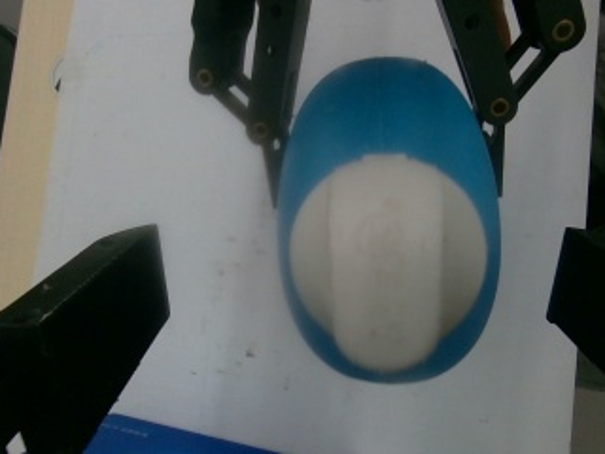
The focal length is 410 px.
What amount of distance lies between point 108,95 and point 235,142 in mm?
154

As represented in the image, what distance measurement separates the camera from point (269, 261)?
14.47 inches

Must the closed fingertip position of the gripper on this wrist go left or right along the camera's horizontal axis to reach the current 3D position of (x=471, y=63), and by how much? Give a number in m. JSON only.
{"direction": "right", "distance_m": 0.033}

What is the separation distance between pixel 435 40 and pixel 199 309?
31.6cm

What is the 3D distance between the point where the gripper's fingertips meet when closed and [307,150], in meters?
0.035

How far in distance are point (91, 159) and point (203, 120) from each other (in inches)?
5.07

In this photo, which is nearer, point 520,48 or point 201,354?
point 520,48

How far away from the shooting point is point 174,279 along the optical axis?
0.389 metres

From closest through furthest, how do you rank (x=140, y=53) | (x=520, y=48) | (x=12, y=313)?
(x=12, y=313) < (x=520, y=48) < (x=140, y=53)

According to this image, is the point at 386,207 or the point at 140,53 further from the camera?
the point at 140,53

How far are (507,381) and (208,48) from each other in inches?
12.47

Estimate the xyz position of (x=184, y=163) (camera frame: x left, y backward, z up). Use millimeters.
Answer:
(113, -398, 61)

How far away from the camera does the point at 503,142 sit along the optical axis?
12.7cm

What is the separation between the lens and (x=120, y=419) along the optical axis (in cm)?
37.7

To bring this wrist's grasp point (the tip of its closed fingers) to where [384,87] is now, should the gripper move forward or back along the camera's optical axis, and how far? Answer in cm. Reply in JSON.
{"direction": "back", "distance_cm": 2.0}

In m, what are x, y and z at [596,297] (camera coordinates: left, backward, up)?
(-0.054, -0.073, -0.013)

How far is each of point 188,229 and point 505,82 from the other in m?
0.327

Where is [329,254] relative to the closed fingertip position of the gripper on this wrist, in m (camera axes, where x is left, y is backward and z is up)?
(0.009, 0.044, 0.003)

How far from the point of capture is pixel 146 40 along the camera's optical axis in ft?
1.380

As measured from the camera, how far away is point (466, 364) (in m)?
0.320

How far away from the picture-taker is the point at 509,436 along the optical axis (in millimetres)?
307

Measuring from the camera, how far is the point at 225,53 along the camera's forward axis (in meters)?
0.125

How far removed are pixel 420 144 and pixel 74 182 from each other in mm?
435

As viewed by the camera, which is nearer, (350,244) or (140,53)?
(350,244)

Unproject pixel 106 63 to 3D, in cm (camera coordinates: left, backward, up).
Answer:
(20.3, -43.1, 17.0)

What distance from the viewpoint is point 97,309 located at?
0.073 meters

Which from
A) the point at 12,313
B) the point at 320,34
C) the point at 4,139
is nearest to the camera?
the point at 12,313
